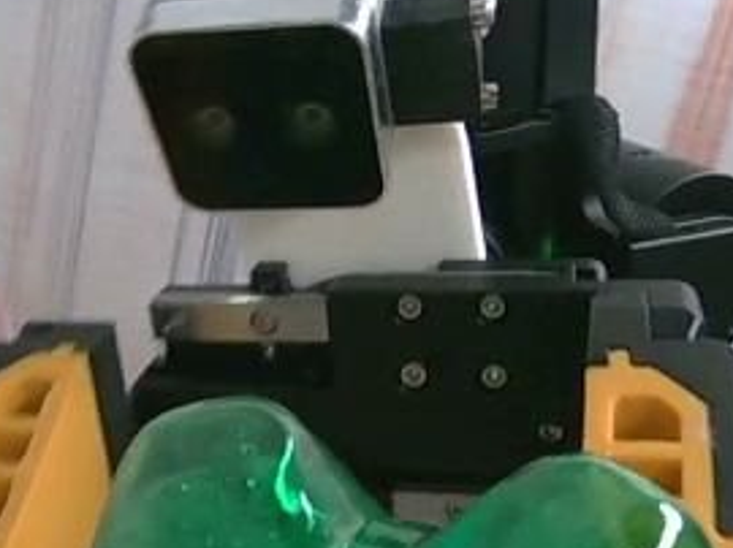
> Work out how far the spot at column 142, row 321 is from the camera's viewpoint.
78.1 cm
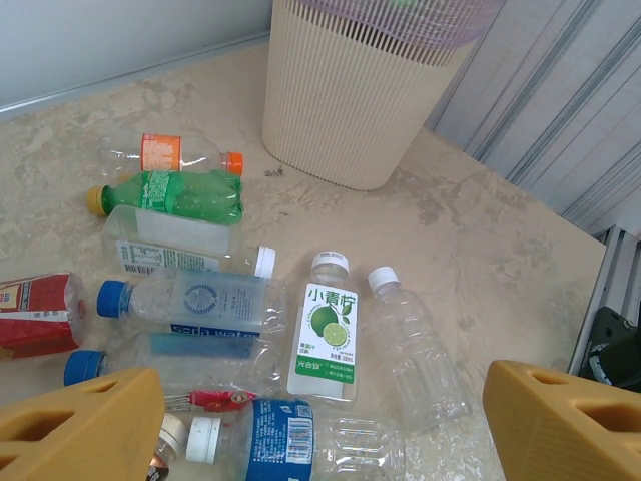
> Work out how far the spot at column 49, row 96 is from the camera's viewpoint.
53.4 cm
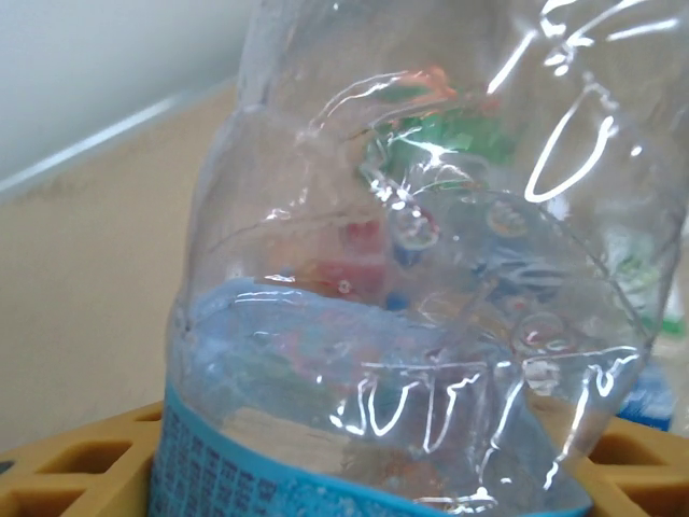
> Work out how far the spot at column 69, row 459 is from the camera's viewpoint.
6.7 cm
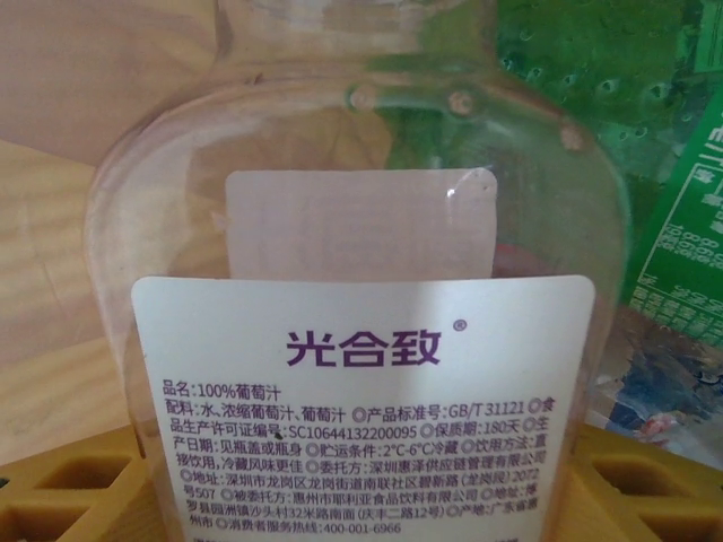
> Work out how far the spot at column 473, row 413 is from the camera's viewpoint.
5.6 cm
